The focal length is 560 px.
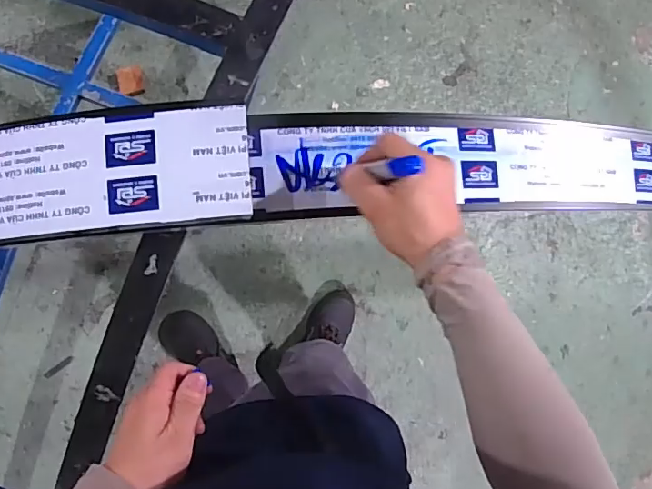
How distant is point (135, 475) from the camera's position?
15.00 inches

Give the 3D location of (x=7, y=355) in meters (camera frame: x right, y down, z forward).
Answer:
(-0.823, 0.270, 1.257)

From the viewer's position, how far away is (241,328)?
4.548 ft

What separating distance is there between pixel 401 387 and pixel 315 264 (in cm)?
40.9

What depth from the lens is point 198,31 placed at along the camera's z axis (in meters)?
0.57

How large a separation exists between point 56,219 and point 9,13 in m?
1.25

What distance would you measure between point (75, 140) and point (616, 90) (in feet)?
5.91

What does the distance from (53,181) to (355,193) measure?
0.844ft

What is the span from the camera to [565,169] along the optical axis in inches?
23.64

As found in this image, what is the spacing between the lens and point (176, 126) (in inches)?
18.09

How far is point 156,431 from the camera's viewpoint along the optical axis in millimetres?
397

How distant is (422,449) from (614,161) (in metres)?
1.07

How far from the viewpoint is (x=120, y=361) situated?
54.0cm

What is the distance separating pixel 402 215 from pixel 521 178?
21.1 cm

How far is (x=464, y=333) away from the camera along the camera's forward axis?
0.42 meters

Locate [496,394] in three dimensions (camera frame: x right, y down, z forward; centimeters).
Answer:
(13.1, 11.1, 39.9)

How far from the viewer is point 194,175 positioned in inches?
18.14

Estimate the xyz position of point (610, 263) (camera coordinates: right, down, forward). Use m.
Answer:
(0.936, 0.041, 1.673)
